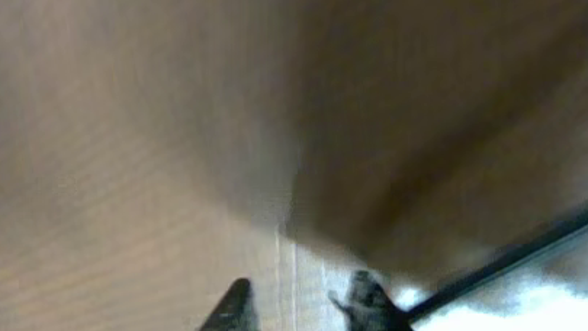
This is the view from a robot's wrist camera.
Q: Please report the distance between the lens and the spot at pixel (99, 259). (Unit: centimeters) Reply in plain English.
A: From where the picture was taken, the spot at pixel (99, 259) is about 14.5 cm away.
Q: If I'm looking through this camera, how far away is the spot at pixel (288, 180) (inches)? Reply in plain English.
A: The camera is separated from the spot at pixel (288, 180) by 4.5 in.
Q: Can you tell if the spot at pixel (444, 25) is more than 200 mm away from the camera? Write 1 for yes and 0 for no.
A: 0
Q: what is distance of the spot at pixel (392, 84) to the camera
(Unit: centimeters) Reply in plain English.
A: From where the picture was taken, the spot at pixel (392, 84) is about 9.9 cm away.
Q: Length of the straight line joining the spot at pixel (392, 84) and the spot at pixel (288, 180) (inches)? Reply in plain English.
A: The Euclidean distance from the spot at pixel (392, 84) to the spot at pixel (288, 180) measures 1.3 in.
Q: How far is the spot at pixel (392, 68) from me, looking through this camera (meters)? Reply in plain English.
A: The camera sees the spot at pixel (392, 68) at a depth of 0.098 m.
